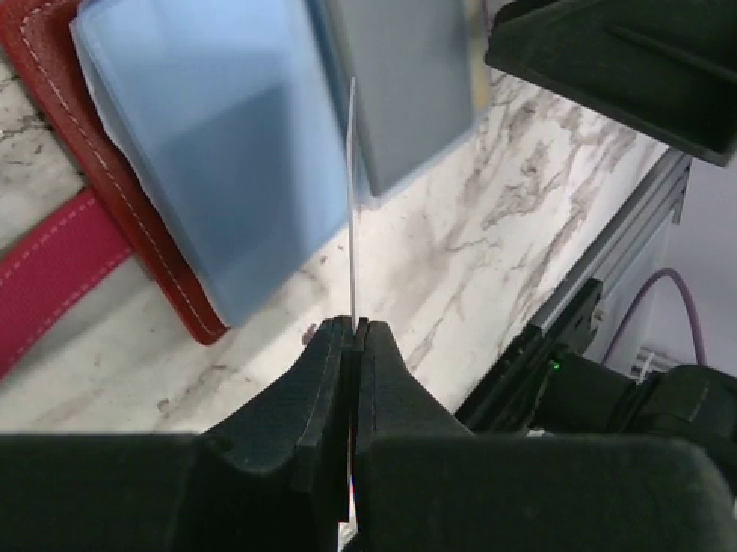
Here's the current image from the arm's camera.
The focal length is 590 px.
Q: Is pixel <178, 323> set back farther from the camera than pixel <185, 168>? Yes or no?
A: yes
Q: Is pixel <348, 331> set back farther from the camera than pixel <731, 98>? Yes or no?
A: no
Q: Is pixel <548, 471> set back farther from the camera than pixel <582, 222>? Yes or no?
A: no
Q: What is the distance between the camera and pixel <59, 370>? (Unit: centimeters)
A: Somewhere near 14.9 centimetres.
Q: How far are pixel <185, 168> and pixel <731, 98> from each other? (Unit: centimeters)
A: Roughly 15.9 centimetres.
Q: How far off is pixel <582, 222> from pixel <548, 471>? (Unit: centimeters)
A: Close to 41.8 centimetres.
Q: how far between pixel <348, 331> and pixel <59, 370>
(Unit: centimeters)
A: Looks like 7.4 centimetres.
